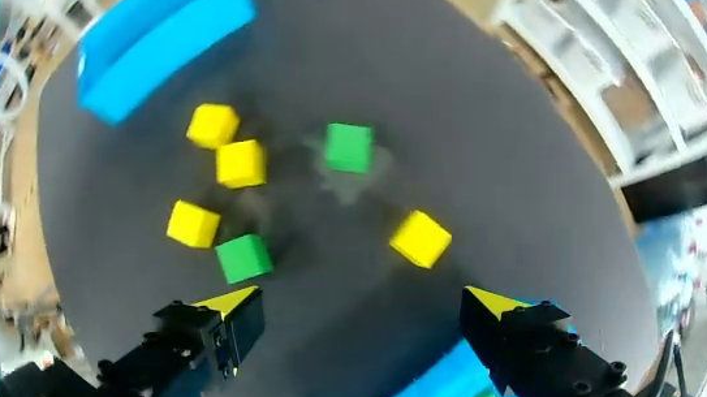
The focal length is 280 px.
Could you tell me the width of the yellow cube near (419, 240)?
=> 34 mm
what depth is the green cube near (242, 257) at
(A) 320 mm
(B) 100 mm
(C) 179 mm
(D) 56 mm
=> (C)
